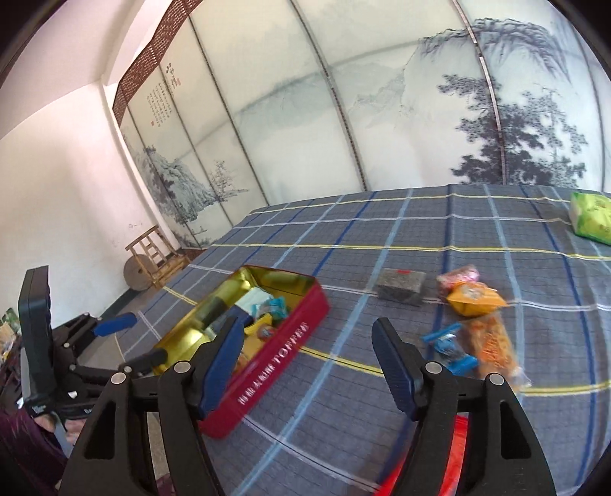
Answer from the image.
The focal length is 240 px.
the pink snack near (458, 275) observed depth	9.1 inches
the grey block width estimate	1.6 inches
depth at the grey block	10.5 inches
